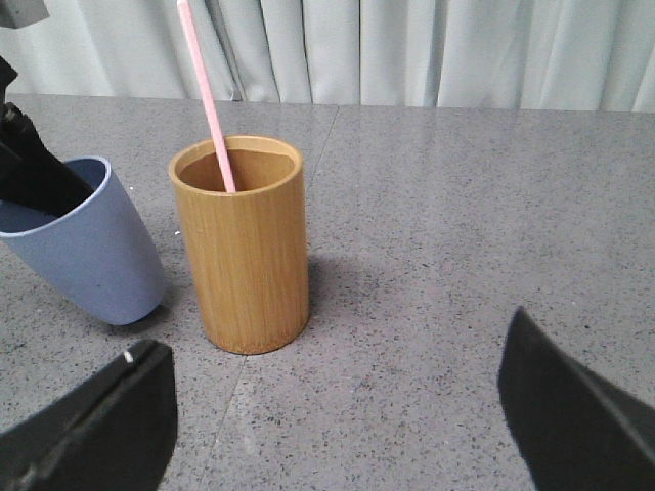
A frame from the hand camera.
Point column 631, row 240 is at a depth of 44.9 cm.
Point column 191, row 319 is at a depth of 38.4 cm.
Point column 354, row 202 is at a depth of 51.9 cm.
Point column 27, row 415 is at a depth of 32.0 cm.
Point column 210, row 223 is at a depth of 29.2 cm.
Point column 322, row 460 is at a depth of 28.9 cm.
